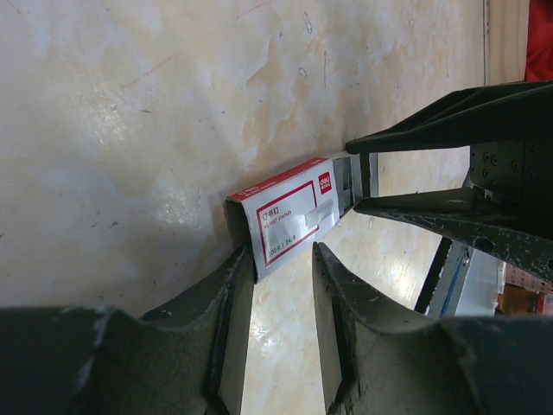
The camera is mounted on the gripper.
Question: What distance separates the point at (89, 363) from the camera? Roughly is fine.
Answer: 3 centimeters.

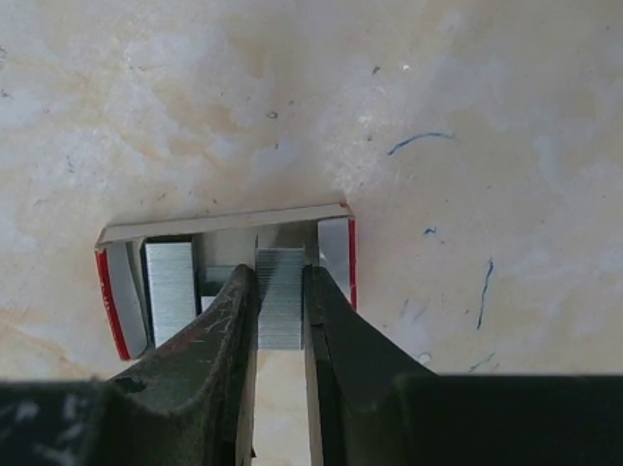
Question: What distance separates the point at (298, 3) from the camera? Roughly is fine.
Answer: 13 centimeters.

